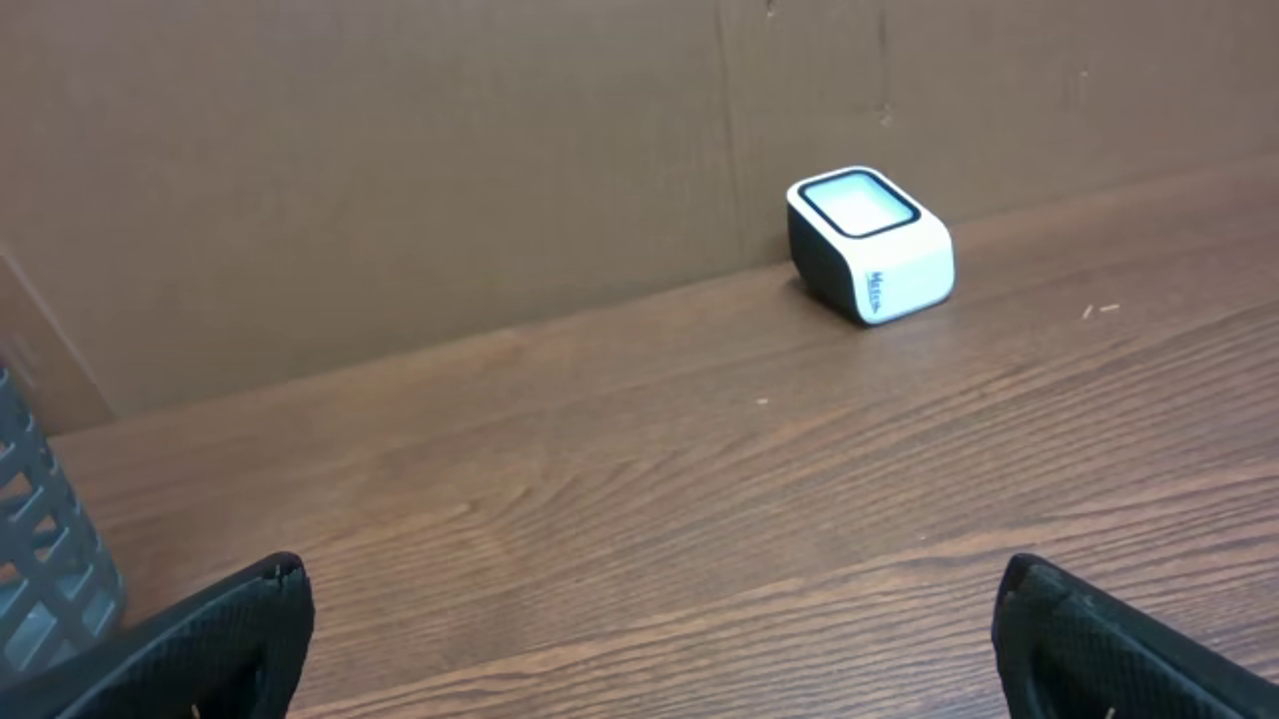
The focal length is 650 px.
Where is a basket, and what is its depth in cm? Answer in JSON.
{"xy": [40, 550], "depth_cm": 26.5}
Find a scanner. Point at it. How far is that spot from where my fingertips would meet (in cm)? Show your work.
Where the fingertips would meet: pixel (635, 591), depth ≈ 9.5 cm
Scanner: pixel (868, 244), depth ≈ 48.0 cm
Forward = object depth − fingertip depth = 48.0 − 9.5 = 38.5 cm
Right of the fingertips ≈ 16.8 cm
Down from the fingertips ≈ -12.1 cm
Total distance = √(forward² + right² + down²) = √(38.5² + 16.8² + (-12.1)²) = 43.7 cm
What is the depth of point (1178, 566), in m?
0.273
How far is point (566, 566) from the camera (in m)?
0.340
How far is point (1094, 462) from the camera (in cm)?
33.4
